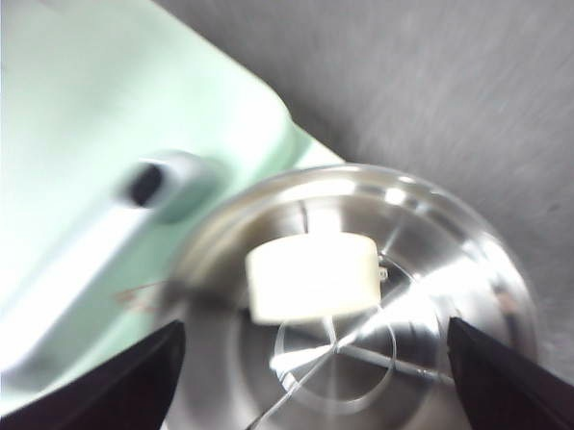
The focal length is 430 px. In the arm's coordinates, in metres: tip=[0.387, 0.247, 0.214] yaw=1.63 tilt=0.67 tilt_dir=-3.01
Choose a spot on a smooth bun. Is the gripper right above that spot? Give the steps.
Smooth bun: pixel (310, 275)
Where the gripper would land: (327, 346)
Gap right in the picture ≈ -0.006 m
Gap up in the picture ≈ 0.026 m
Picture right, in the arm's axes = (cos(yaw), sin(yaw)) = (cos(1.63), sin(1.63)) = (-0.059, 0.998)
Picture up, in the arm's axes = (-sin(yaw), cos(yaw)) = (-0.998, -0.059)
Move = gap right * picture right + gap up * picture up = -0.006 * (-0.059, 0.998) + 0.026 * (-0.998, -0.059) = (-0.026, -0.008) m
New position = tip + move = (0.387, 0.247) + (-0.026, -0.008) = (0.361, 0.239) m
Distance to move = sqrt((-0.026)^2 + (-0.008)^2) = 0.027 m
Lined up (within 0.02 m)? 0.027 >= 0.02, so no
